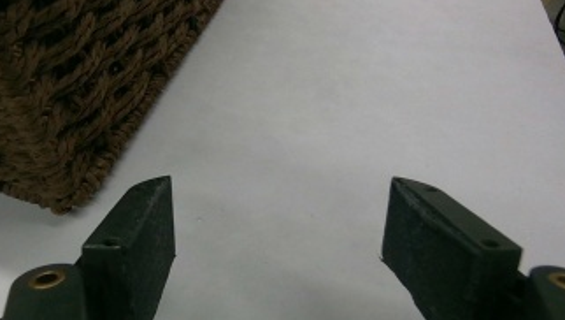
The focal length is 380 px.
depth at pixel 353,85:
0.22 m
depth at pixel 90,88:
0.13 m
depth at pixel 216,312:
0.12 m
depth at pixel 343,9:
0.29 m
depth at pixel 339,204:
0.16 m
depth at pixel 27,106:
0.10 m
